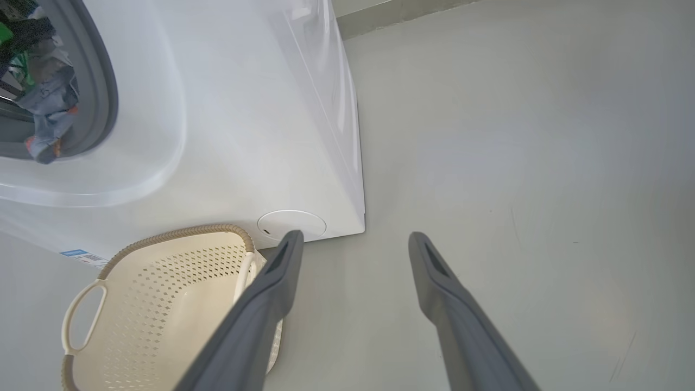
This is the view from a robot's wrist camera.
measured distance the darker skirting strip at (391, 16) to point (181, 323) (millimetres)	967
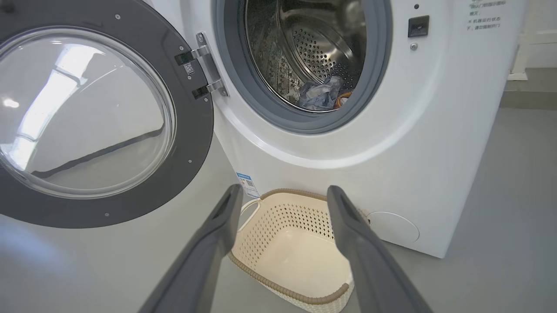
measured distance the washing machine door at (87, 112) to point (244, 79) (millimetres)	292
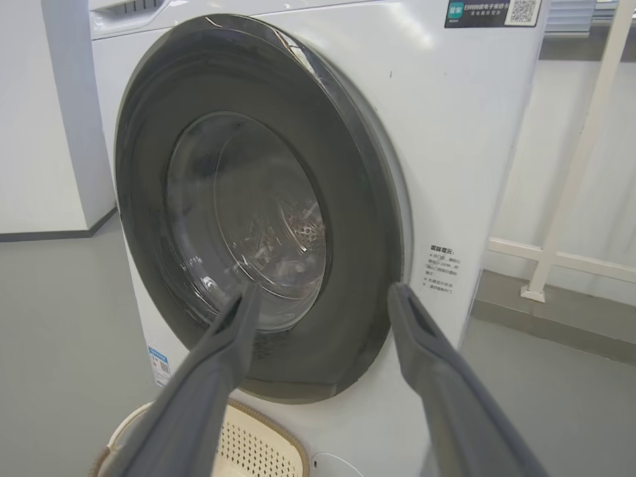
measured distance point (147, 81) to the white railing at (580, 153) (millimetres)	1001
